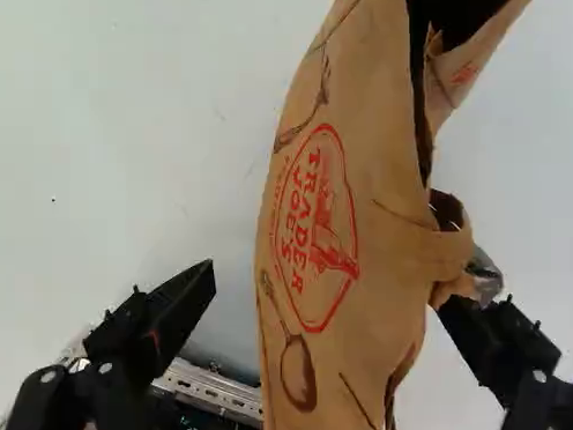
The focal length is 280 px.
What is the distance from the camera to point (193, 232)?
474 mm

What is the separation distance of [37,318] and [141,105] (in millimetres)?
490

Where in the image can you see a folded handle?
(451,252)

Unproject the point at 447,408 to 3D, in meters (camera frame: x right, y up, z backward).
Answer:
(0.345, -0.417, -0.556)

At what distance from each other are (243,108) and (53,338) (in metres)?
0.609

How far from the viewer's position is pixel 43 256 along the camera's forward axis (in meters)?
0.532

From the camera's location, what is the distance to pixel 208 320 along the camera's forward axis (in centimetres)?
54.0

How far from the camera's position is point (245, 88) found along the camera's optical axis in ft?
1.246

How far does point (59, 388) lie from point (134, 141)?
38.9cm

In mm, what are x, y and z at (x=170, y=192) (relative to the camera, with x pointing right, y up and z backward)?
(-178, 35, -453)

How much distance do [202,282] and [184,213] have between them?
0.316 metres

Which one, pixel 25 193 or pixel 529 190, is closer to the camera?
pixel 529 190

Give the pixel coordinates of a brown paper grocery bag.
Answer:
(318,195)

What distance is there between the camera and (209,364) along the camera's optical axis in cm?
58.1

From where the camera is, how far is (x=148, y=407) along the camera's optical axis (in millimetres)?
475

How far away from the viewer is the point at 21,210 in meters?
0.501

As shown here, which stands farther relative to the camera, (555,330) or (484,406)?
(484,406)

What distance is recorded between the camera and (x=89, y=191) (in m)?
0.471

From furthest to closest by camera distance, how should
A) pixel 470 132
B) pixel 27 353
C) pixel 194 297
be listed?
1. pixel 27 353
2. pixel 470 132
3. pixel 194 297
